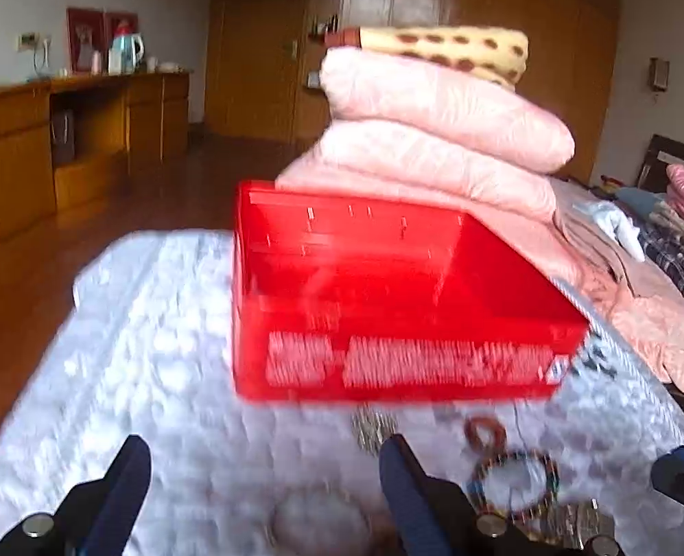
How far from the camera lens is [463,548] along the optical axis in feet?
0.219

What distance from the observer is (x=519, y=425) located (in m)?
0.265

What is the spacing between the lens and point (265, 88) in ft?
12.185

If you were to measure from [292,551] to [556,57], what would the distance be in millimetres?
3874

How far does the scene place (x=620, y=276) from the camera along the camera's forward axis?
0.843m

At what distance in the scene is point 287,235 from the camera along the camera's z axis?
16.98 inches

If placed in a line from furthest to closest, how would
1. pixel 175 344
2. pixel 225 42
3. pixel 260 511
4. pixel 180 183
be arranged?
pixel 225 42
pixel 180 183
pixel 175 344
pixel 260 511

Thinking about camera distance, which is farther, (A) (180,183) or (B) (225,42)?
(B) (225,42)

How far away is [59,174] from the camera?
1.503m

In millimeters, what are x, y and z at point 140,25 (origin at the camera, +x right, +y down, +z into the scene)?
(-1355, -1950, 2476)

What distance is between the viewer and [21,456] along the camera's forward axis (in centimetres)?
15.7

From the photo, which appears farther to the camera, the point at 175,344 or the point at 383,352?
the point at 175,344

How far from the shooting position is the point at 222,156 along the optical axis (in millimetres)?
3112

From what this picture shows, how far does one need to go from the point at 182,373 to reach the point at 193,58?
4008 millimetres

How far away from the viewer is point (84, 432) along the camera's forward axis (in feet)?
0.609

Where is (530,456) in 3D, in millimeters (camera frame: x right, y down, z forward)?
(128, 109, 239)

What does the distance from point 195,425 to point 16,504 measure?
10.9 cm

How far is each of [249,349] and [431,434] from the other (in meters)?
0.122

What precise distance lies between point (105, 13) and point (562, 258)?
2841 mm

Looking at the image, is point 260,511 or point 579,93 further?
point 579,93

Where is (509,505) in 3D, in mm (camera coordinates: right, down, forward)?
(101, 122, 202)

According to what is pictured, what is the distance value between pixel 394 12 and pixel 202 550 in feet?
11.897

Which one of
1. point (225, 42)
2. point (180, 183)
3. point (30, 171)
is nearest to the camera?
point (30, 171)
